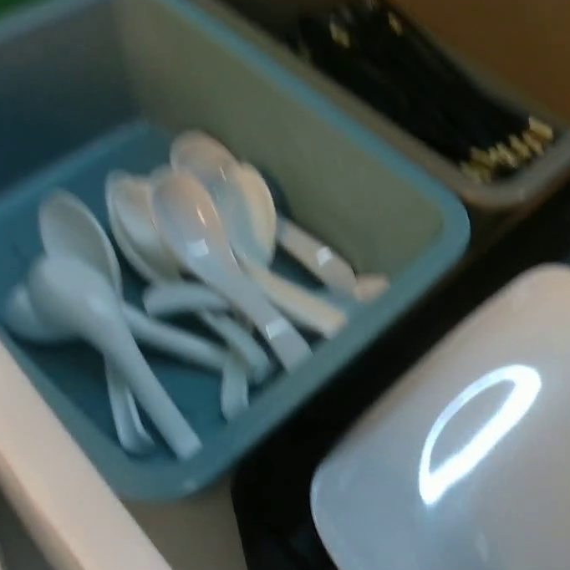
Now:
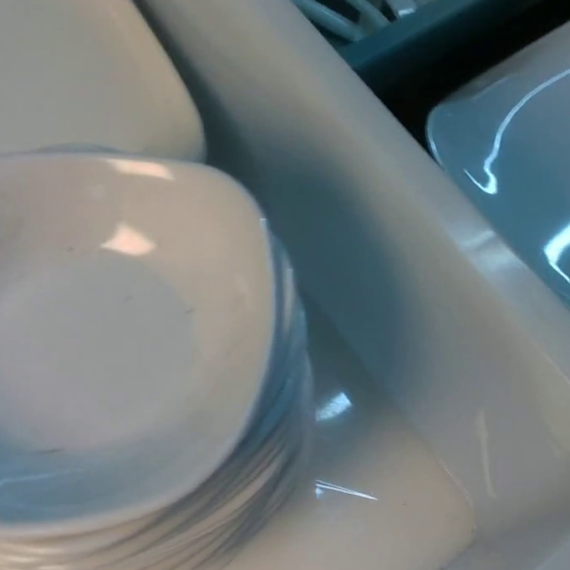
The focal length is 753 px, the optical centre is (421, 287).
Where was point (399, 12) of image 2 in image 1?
[277, 336]
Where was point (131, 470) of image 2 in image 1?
out of view
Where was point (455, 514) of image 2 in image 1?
out of view
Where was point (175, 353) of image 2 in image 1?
out of view
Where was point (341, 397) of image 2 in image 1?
out of view
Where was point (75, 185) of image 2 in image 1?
out of view
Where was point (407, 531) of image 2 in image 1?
out of view
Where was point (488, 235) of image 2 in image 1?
out of view
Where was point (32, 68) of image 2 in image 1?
out of view
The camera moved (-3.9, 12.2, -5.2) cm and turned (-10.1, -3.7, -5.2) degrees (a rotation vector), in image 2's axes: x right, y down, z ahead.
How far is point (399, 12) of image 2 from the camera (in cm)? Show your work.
Same point in image 1: (277, 336)
Lens distortion: small
Without the rotation = (277, 336) rotated by (10.1, 3.7, 5.2) degrees = (328, 192)
Shift in y = 192 - 12 = 180 px
Pixels from centre = 192 - 287 = -95 px
Depth = (focal length · move down - pixels from centre · move ahead) / shift = (753 · 12.2 - (-95) · (-5.2)) / 180 = (9186.6 - 494) / 180 = 8692.6 / 180 = 48.3 cm
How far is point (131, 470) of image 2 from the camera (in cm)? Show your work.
Same point in image 1: out of view, so can't triangulate
Estimated depth ≈ 22.3 cm
